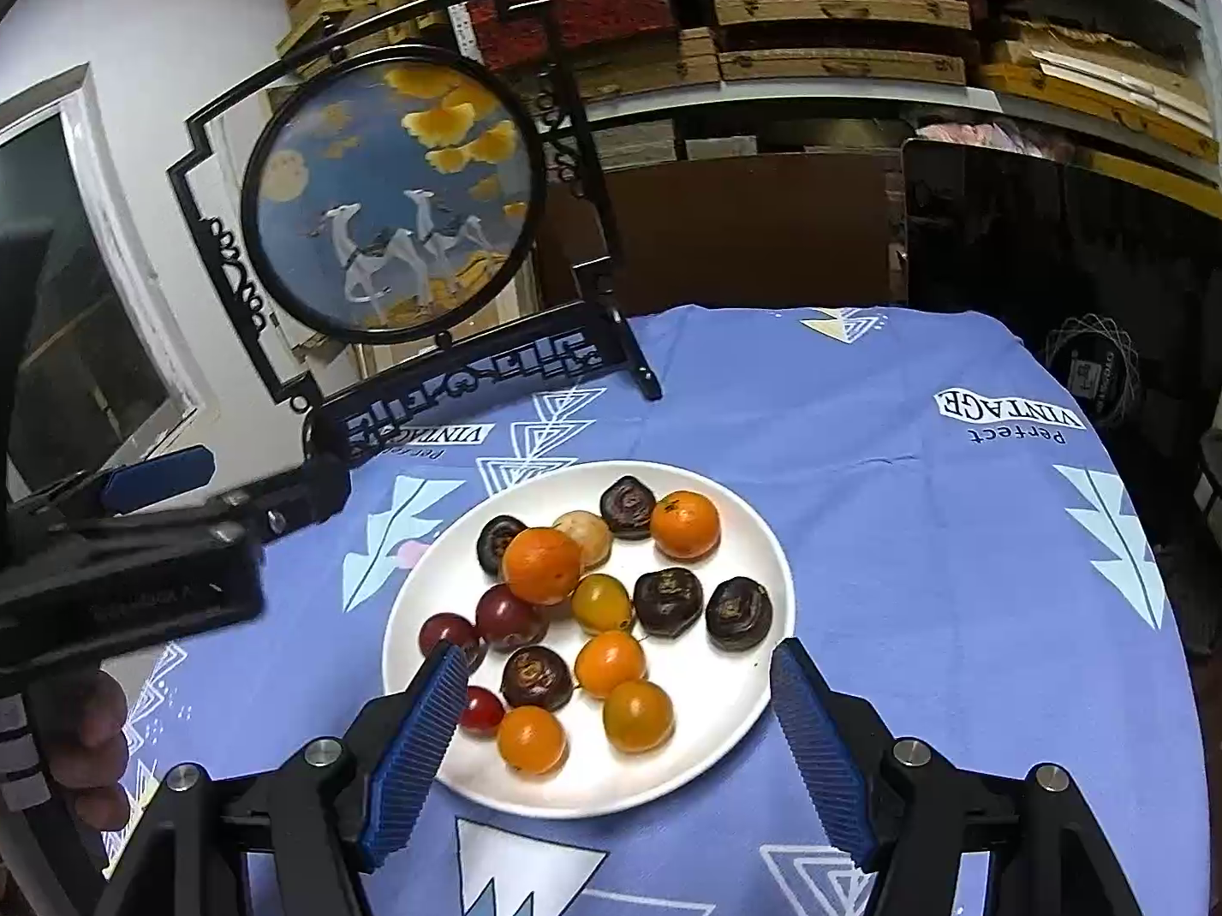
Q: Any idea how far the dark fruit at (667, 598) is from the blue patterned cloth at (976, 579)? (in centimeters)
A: 20.2 centimeters
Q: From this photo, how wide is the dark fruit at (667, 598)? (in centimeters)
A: 4.0 centimeters
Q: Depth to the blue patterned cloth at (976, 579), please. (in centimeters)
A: 28.1 centimeters
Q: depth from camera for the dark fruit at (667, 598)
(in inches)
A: 12.0 inches
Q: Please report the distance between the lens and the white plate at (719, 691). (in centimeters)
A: 27.4 centimeters
